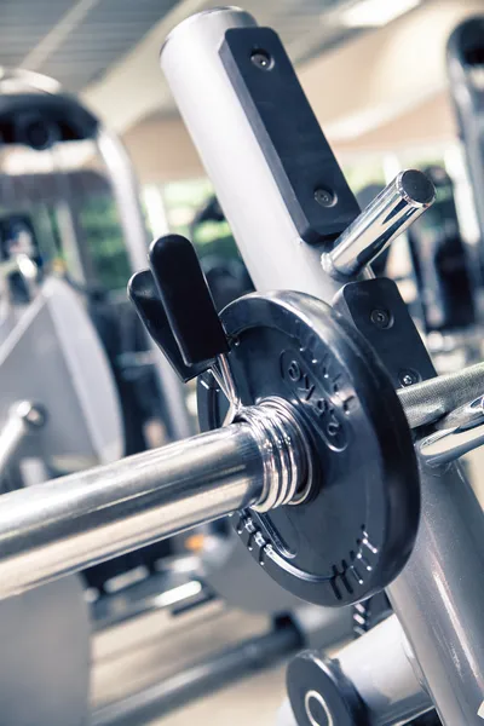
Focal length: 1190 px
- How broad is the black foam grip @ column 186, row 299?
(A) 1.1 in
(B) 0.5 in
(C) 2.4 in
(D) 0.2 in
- A
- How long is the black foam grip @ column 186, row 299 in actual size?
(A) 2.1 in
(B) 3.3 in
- B
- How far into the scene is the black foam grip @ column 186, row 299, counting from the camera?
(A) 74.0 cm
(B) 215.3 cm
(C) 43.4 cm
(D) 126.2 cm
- A
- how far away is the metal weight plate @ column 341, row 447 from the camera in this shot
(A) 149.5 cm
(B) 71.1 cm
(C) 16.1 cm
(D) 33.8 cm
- B
